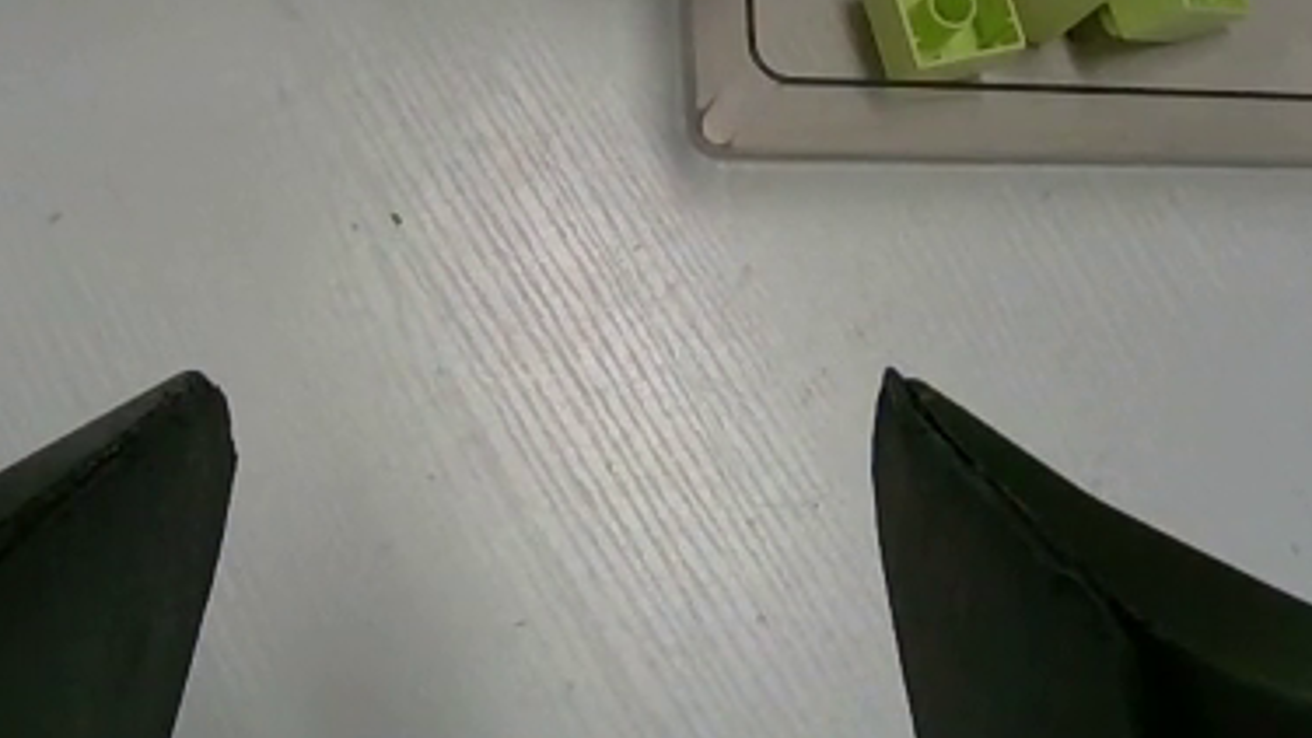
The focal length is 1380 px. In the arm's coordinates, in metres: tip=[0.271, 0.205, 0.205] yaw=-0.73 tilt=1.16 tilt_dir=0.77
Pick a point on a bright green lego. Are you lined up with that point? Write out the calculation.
Bright green lego: pixel (942, 12)
Going straight down, the gripper lands at: (444, 529)
Offset right in the image ≈ 0.127 m
Offset up in the image ≈ 0.138 m
Image right, in the arm's axes = (cos(yaw), sin(yaw)) = (cos(-0.73), sin(-0.73)) = (0.745, -0.667)
Image up, in the arm's axes = (-sin(yaw), cos(yaw)) = (0.667, 0.745)
Move = offset right × image right + offset up × image up = 0.127 × (0.745, -0.667) + 0.138 × (0.667, 0.745) = (0.187, 0.018) m
Target = tip + move = (0.271, 0.205) + (0.187, 0.018) = (0.458, 0.223) m
Length of the move = √(0.187² + 0.018²) = 0.188 m
Lined up (within 0.02 m)? 0.188 ≥ 0.02, so no
